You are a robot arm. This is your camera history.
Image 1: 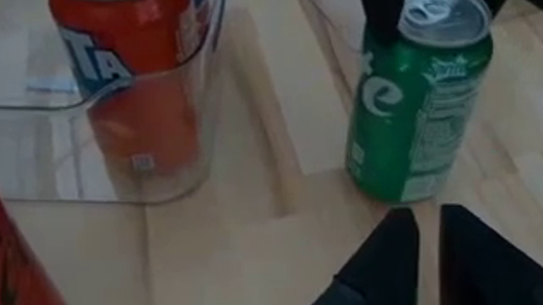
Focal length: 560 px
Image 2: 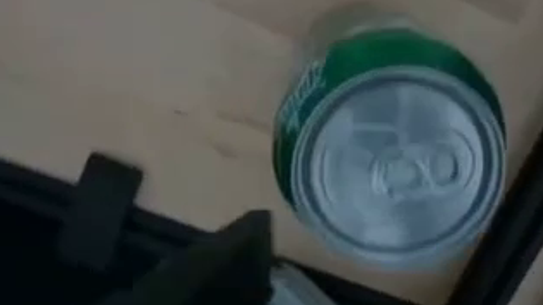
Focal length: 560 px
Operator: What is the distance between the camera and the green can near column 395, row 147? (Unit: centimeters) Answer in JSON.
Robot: {"result_cm": 13.7}
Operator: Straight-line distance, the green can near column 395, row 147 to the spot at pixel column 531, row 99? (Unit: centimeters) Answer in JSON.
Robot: {"result_cm": 14.3}
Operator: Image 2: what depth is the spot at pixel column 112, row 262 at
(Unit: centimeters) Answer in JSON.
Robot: {"result_cm": 29.1}
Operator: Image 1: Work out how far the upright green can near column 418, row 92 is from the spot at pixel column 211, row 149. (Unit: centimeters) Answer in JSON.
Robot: {"result_cm": 15.3}
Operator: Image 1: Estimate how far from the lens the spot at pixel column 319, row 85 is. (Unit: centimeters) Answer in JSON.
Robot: {"result_cm": 40.4}
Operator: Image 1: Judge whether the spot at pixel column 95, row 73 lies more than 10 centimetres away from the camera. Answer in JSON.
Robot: {"result": true}
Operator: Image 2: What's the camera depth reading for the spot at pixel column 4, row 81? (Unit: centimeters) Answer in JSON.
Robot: {"result_cm": 26.5}
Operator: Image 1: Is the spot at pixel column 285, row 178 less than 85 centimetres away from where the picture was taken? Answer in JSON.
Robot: {"result": true}
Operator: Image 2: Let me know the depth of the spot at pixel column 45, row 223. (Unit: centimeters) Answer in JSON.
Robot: {"result_cm": 29.2}
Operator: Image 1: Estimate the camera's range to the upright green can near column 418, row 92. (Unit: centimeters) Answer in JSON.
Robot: {"result_cm": 26.0}
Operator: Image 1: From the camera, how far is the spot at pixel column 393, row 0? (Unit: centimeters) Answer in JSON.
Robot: {"result_cm": 23.3}
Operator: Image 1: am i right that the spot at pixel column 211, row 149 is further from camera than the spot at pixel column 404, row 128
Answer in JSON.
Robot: {"result": true}
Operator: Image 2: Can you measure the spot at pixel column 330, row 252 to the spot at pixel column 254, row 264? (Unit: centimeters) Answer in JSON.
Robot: {"result_cm": 19.8}
